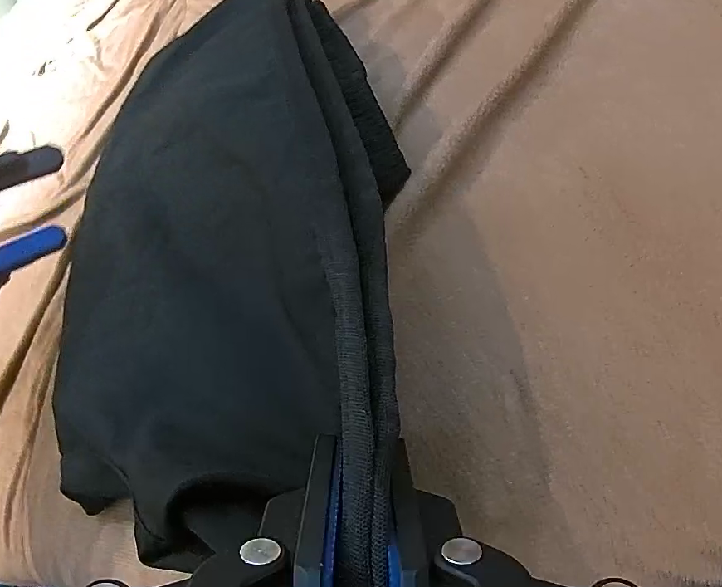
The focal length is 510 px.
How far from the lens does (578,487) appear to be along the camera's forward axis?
0.124 meters

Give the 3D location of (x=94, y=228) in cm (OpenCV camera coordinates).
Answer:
(-12.7, -3.2, 22.7)

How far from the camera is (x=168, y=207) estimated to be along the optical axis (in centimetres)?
20.1

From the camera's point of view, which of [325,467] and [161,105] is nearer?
[325,467]

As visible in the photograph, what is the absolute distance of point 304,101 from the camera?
0.560 feet

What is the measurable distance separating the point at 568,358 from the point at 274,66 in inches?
6.12

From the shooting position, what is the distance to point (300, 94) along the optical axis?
175mm

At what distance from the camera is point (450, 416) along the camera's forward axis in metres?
0.151

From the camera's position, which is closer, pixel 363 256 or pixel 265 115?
pixel 363 256

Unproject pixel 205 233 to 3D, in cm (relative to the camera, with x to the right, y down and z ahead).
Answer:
(-5.7, -2.2, 18.6)

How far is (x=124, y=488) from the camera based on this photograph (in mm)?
176

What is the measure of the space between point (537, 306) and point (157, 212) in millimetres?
151

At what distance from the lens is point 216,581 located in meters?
0.065

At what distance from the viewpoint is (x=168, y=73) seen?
0.258m

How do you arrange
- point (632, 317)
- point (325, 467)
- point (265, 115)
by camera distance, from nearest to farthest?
point (325, 467) < point (632, 317) < point (265, 115)

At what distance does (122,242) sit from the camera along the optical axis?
20.9 centimetres

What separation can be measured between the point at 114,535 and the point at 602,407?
20.1 centimetres

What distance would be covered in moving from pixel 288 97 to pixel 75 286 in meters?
0.132

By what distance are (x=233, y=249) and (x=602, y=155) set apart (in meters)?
0.134

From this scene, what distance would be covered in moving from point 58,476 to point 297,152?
0.685ft

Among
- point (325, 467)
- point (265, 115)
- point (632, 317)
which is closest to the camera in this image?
point (325, 467)

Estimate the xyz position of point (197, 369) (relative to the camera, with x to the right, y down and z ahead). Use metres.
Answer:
(-0.054, 0.025, 0.165)

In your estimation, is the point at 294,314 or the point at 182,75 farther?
the point at 182,75
